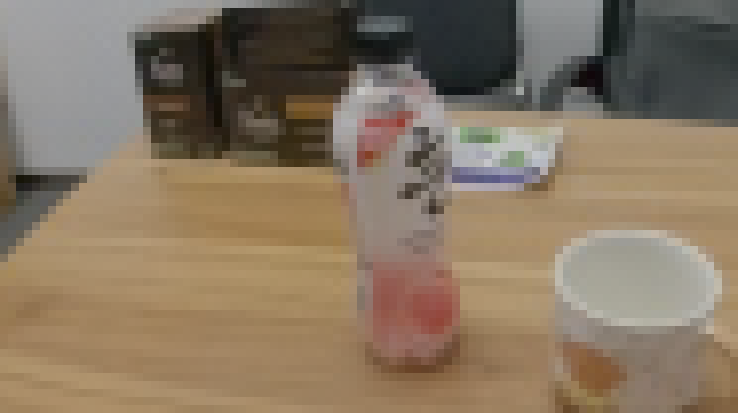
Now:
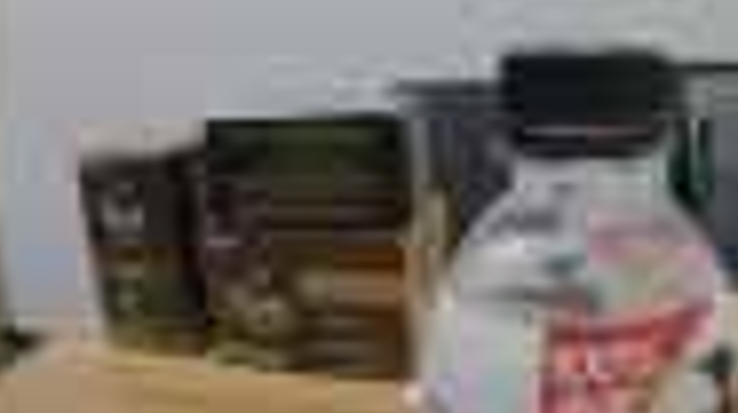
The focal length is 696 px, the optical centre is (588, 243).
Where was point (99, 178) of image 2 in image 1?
[149, 45]
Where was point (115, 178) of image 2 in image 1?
[160, 44]
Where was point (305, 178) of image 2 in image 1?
[289, 40]
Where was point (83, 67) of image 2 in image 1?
out of view
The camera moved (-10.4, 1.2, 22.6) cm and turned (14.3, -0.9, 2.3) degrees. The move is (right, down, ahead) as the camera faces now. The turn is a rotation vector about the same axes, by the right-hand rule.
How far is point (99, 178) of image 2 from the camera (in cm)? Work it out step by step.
Match in image 1: (149, 45)
Lens distortion: too large to triangulate
Estimated depth ~ 38.9 cm
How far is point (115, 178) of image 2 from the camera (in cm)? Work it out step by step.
Match in image 1: (160, 44)
Lens distortion: too large to triangulate
Estimated depth ~ 38.9 cm
